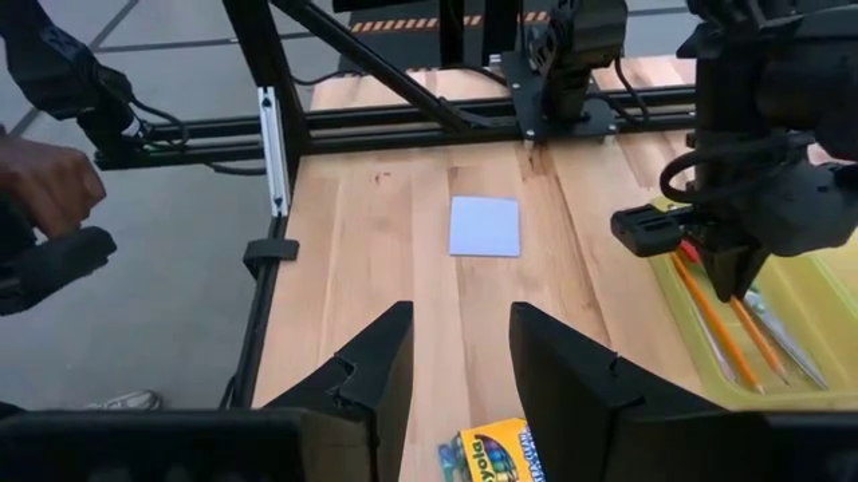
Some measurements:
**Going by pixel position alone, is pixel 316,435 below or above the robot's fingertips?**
Below.

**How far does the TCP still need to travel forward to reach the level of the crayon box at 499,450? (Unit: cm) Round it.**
16 centimeters.

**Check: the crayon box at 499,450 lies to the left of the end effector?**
Nope.

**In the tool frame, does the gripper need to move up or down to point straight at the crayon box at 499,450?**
Down.

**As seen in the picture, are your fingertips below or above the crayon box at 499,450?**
Above.

